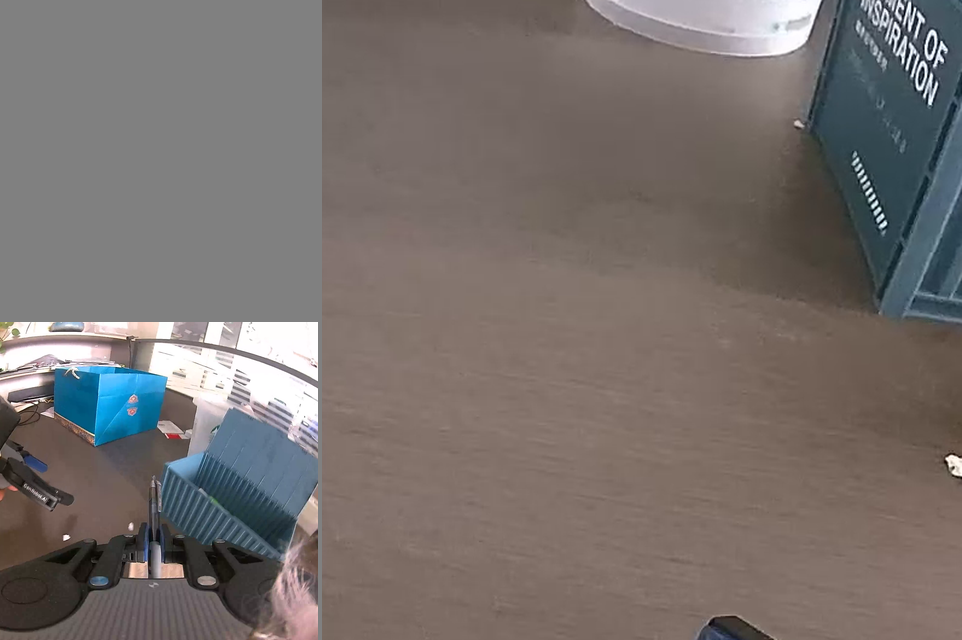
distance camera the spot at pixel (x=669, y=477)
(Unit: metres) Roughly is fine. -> Approximately 0.21 m.
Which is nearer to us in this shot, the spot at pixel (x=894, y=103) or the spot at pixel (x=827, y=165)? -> The spot at pixel (x=894, y=103).
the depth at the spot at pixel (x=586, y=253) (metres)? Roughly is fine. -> Approximately 0.26 m.
